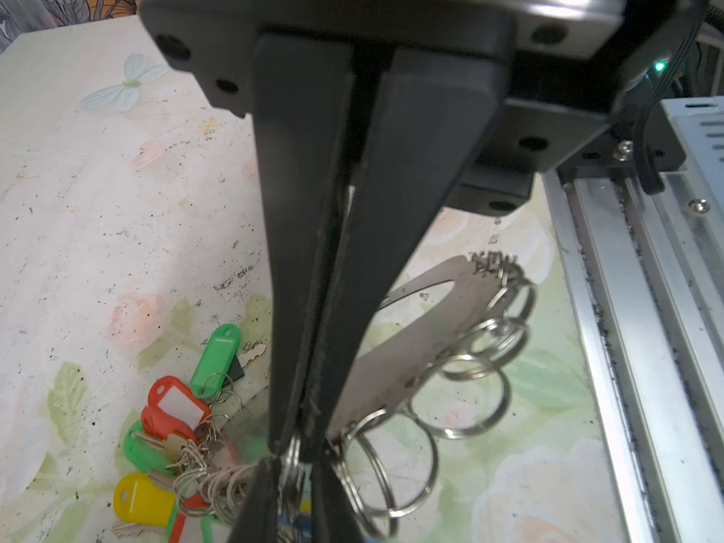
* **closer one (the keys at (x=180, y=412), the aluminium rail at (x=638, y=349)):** The keys.
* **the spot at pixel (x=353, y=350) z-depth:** 0.07 m.
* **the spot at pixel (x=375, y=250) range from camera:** 0.07 m.
